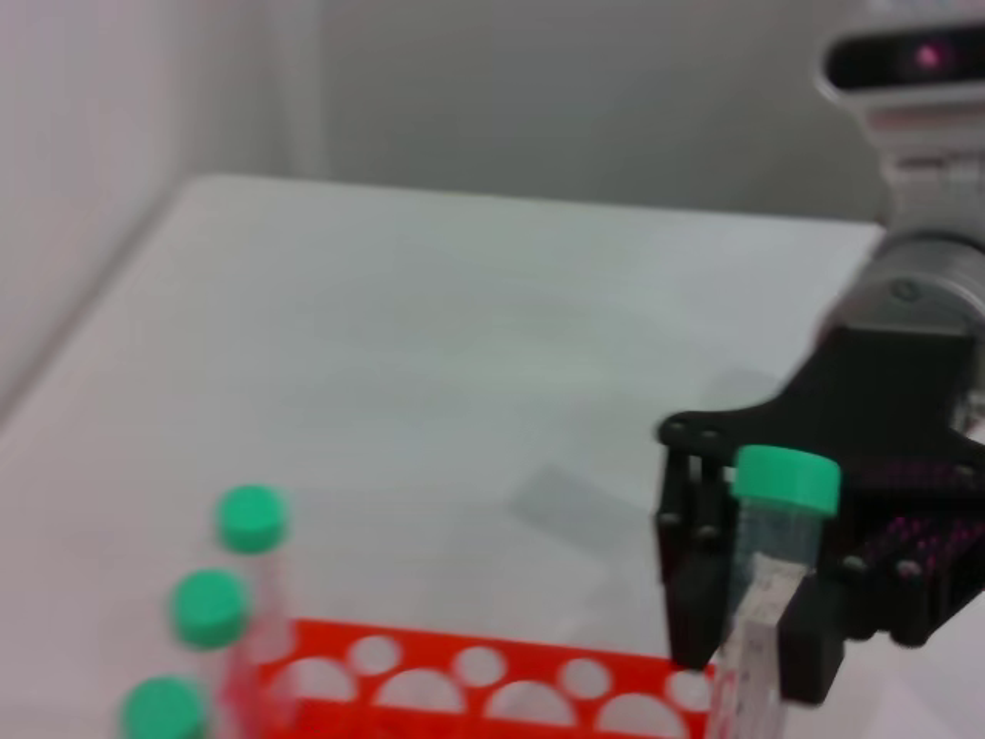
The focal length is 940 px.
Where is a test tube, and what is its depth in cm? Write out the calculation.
Location: (165, 707)
Edge pixels: (122, 707), (203, 707)
Size in the image = 203 - 122 = 81 px
Actual size ≈ 2.0 cm
Distance from the camera = focal length × actual size / size in the image = 940 × 2.0 / 81 = 23.2 cm
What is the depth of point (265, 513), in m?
0.292
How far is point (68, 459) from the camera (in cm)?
48.0
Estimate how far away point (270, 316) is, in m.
0.597
